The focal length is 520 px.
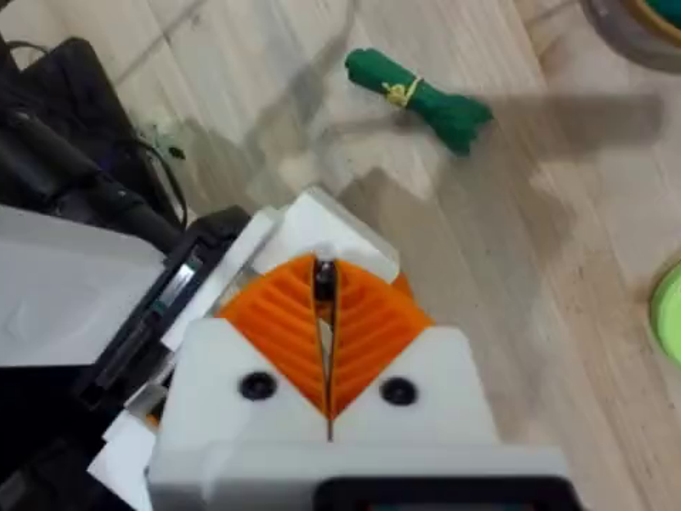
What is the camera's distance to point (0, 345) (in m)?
0.18

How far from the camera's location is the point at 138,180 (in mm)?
396

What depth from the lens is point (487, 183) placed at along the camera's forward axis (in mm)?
364

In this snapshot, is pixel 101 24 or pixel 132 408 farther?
pixel 101 24

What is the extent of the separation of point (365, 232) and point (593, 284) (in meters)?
0.22

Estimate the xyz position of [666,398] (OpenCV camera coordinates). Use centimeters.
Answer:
(22.8, 10.0, 37.6)

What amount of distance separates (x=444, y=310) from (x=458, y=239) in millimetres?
55

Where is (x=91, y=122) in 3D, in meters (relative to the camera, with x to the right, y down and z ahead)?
(-0.197, -0.105, 0.400)

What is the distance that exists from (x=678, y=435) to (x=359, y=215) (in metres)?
0.28

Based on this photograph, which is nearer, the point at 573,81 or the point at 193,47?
the point at 573,81

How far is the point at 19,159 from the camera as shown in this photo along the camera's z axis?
22.2 centimetres

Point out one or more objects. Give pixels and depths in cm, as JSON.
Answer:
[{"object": "green vegetable", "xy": [416, 92], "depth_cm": 33.8}]

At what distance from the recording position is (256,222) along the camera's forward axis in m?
0.20

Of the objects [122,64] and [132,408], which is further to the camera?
[122,64]

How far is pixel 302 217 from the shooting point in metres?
0.21

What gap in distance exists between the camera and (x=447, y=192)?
37.1 cm

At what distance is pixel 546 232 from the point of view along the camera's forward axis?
364mm

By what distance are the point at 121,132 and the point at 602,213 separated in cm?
35.7
